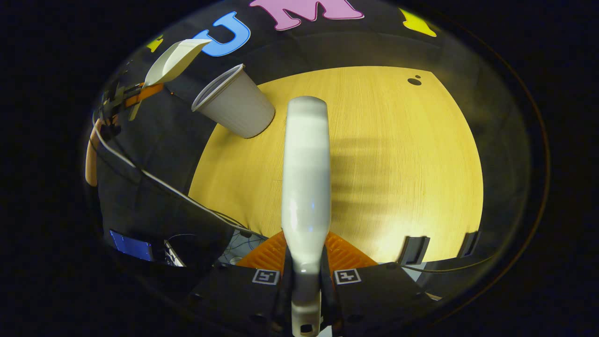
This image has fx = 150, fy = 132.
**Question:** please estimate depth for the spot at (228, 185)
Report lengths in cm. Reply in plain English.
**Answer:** In this image, the depth of the spot at (228, 185) is roughly 47.0 centimetres.

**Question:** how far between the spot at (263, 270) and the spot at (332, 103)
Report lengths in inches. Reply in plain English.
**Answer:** The estimated distance from the spot at (332, 103) to the spot at (263, 270) is 18.0 inches.

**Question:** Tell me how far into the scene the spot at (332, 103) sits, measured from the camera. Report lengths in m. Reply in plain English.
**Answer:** The camera sees the spot at (332, 103) at a depth of 0.394 metres.

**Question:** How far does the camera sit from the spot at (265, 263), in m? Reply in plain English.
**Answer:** In camera coordinates, the spot at (265, 263) has a depth of 0.077 metres.

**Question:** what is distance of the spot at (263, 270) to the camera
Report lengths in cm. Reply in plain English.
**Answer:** In this image, the depth of the spot at (263, 270) is roughly 6.3 centimetres.

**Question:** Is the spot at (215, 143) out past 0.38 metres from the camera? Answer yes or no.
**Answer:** Yes.

